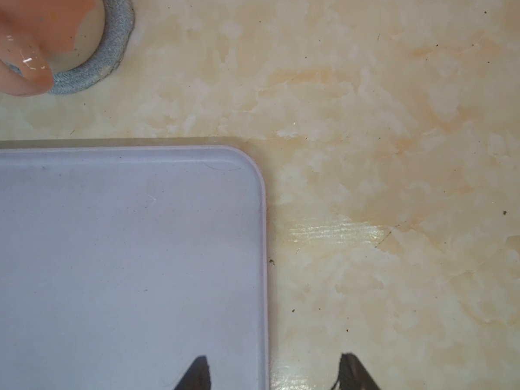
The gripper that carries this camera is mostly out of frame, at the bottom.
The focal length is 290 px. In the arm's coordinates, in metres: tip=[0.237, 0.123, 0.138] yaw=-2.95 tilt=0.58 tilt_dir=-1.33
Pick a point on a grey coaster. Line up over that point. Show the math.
Grey coaster: pixel (74, 80)
Spot straight below the gripper: (275, 296)
Gap right in the image ≈ -0.158 m
Gap up in the image ≈ 0.157 m
Image right, in the arm's axes = (cos(yaw), sin(yaw)) = (cos(-2.95), sin(-2.95)) = (-0.982, -0.190)
Image up, in the arm's axes = (-sin(yaw), cos(yaw)) = (0.190, -0.982)
Move = gap right × image right + gap up × image up = -0.158 × (-0.982, -0.190) + 0.157 × (0.190, -0.982) = (0.185, -0.124) m
New position = tip + move = (0.237, 0.123) + (0.185, -0.124) = (0.422, -0.001) m
Distance to move = √(0.185² + (-0.124)²) = 0.223 m
Lined up before moving (within 0.02 m)? 0.223 ≥ 0.02, so no
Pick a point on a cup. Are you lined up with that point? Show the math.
Cup: pixel (19, 9)
Spot straight below the gripper: (275, 296)
Gap right in the image ≈ -0.142 m
Gap up in the image ≈ 0.161 m
Image right, in the arm's axes = (cos(yaw), sin(yaw)) = (cos(-2.95), sin(-2.95)) = (-0.982, -0.190)
Image up, in the arm's axes = (-sin(yaw), cos(yaw)) = (0.190, -0.982)
Move = gap right × image right + gap up × image up = -0.142 × (-0.982, -0.190) + 0.161 × (0.190, -0.982) = (0.170, -0.131) m
New position = tip + move = (0.237, 0.123) + (0.170, -0.131) = (0.407, -0.008) m
Distance to move = √(0.170² + (-0.131)²) = 0.215 m
Lined up (within 0.02 m)? 0.215 ≥ 0.02, so no
